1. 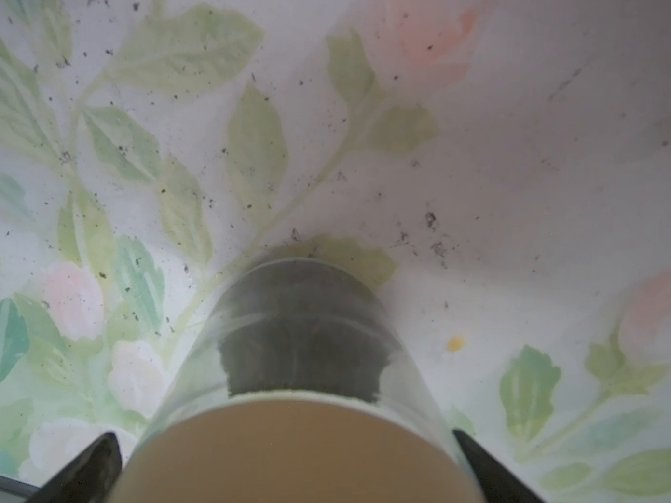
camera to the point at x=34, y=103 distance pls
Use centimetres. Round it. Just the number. 11
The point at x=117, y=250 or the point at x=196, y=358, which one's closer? point at x=196, y=358
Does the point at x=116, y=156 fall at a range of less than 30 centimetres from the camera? Yes
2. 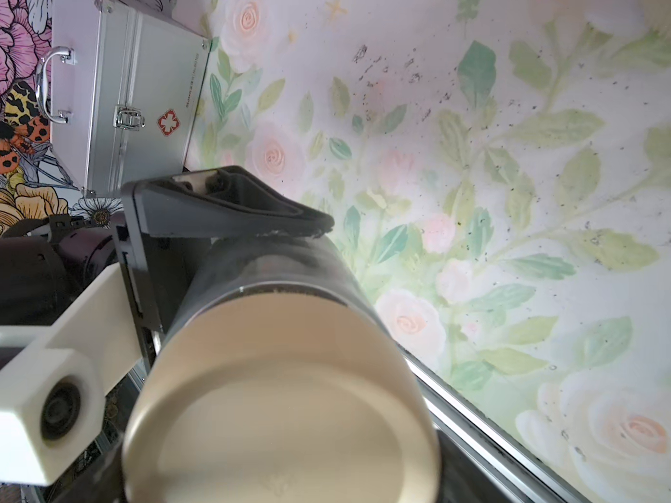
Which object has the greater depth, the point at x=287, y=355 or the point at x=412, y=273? point at x=412, y=273
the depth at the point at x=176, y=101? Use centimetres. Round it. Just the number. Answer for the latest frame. 46
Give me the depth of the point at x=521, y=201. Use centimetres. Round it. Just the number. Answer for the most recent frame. 32
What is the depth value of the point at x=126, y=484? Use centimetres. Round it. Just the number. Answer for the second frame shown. 7
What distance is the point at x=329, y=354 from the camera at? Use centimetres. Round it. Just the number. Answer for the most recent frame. 7
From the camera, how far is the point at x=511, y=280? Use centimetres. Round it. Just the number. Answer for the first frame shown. 16
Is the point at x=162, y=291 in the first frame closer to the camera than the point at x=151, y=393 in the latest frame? No
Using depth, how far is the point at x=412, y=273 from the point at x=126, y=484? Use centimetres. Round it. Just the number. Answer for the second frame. 34
